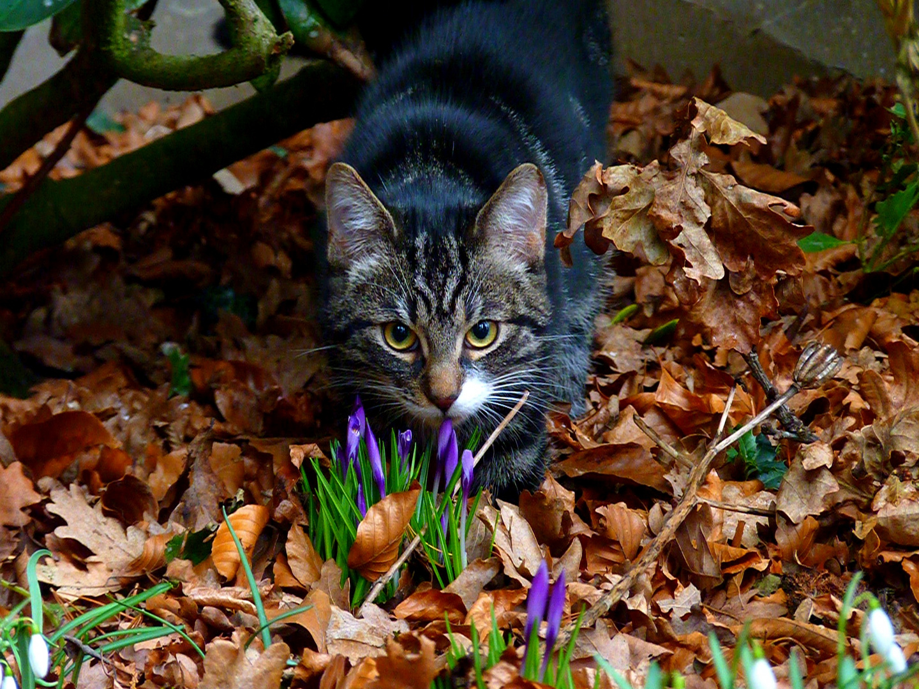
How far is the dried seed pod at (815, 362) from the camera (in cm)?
222.3
